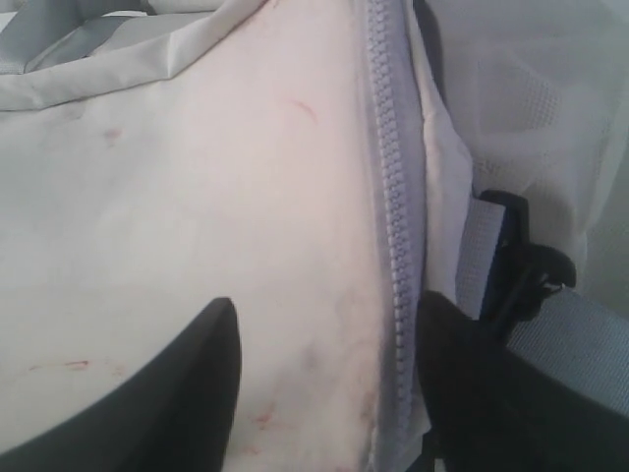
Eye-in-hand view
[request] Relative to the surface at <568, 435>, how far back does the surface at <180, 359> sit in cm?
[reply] 2.8 cm
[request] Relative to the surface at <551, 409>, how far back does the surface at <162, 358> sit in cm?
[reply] 2.2 cm
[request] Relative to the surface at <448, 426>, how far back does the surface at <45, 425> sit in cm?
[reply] 11.4 cm
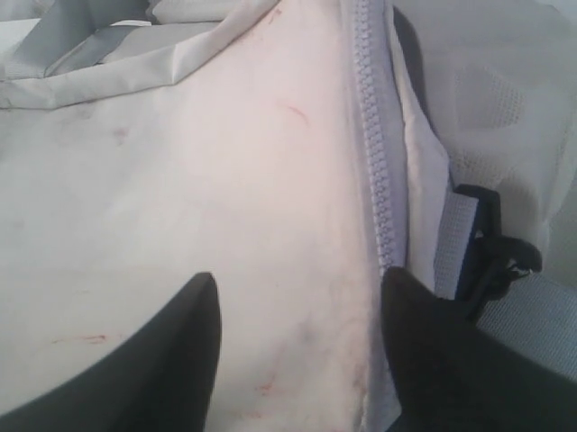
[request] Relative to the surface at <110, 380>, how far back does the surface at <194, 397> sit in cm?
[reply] 2.4 cm
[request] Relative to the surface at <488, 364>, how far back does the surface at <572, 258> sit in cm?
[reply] 16.9 cm
